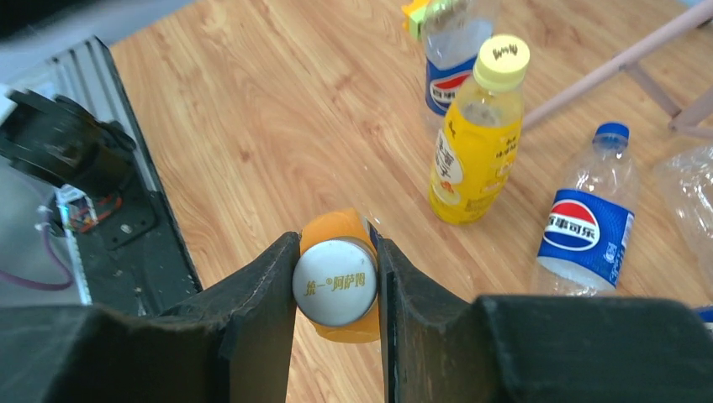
If the gripper were lined up over the white cap seen at (335,269) but meant to reach the yellow cap seen at (504,56), which way should it shift in the image, right or left?
A) right
B) left
A) right
If a laser dot intended for the blue cap seen at (610,128) fell on the white cap seen at (335,269), would the dot be off to the right or left of where it should be?
A) left
B) right
A) left
Would turning the camera to the left make the yellow bottle seen at (478,134) drift toward the edge of the frame?
A) no
B) yes
B) yes
Is the yellow bottle seen at (478,134) closer to the image's right edge than to its left edge?
A) yes
B) no
A) yes
If the camera pans steadily, which direction, right or left, makes the blue cap seen at (610,128) drop out of view soonest?
A) right
B) left
B) left
Treated as a south-up map, would the white cap seen at (335,269) lie to the north of the yellow cap seen at (504,56)?
A) no
B) yes
B) yes
